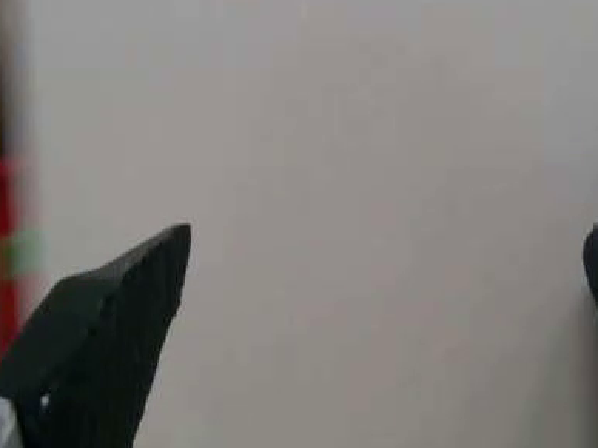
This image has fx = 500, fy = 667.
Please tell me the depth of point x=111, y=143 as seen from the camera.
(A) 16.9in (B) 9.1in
A
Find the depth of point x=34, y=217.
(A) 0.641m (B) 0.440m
B
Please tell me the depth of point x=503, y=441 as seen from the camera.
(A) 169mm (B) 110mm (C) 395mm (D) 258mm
C
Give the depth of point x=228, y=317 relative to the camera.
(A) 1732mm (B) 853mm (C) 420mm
C
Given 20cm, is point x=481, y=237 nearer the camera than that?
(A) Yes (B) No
B
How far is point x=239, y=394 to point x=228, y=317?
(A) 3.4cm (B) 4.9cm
B
